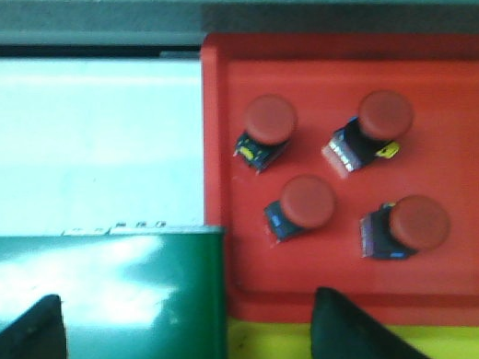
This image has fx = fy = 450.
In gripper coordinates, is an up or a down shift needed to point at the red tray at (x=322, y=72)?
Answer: Move up.
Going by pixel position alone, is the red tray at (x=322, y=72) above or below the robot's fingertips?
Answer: The red tray at (x=322, y=72) appears above the robot's fingertips in the picture.
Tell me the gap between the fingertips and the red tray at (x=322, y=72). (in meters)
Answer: Something like 0.350 m.
